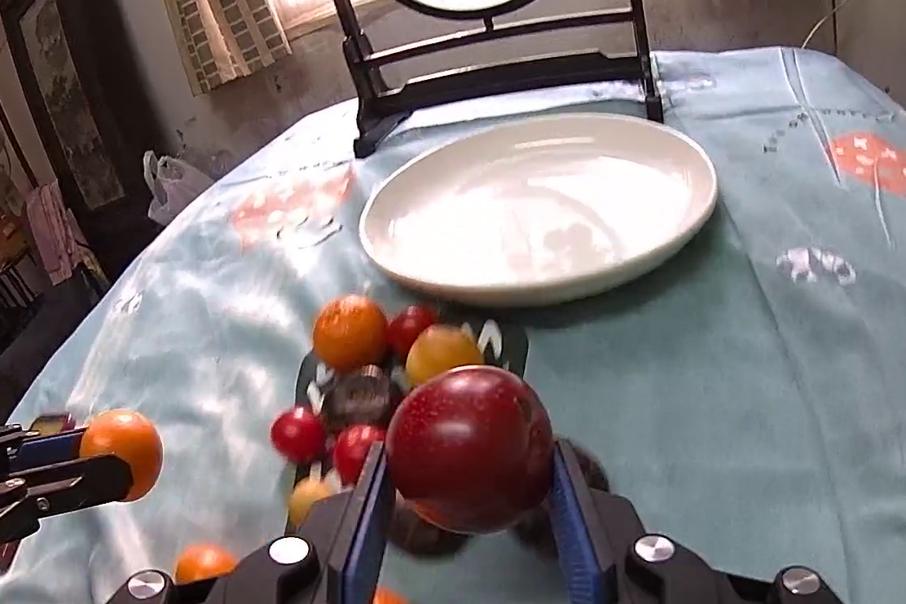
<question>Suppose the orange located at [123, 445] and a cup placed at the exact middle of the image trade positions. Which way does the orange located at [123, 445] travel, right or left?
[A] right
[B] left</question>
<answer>A</answer>
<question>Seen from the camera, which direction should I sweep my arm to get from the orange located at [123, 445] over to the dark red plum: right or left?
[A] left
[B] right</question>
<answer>B</answer>
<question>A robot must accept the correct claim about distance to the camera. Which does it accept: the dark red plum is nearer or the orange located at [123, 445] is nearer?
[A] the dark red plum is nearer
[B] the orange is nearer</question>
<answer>A</answer>
